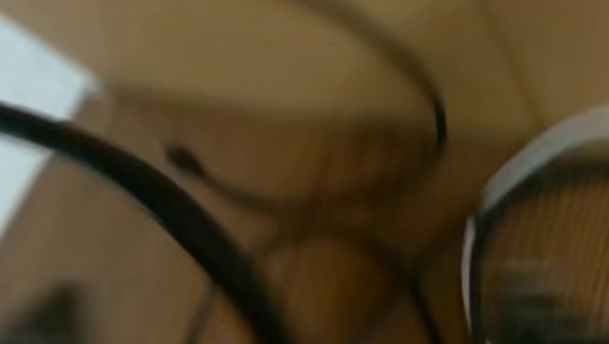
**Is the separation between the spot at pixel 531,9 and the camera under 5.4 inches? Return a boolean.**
false

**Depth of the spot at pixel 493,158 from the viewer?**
about 11.4 inches

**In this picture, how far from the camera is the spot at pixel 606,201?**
about 10.0 inches

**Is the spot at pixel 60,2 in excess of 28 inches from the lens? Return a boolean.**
false

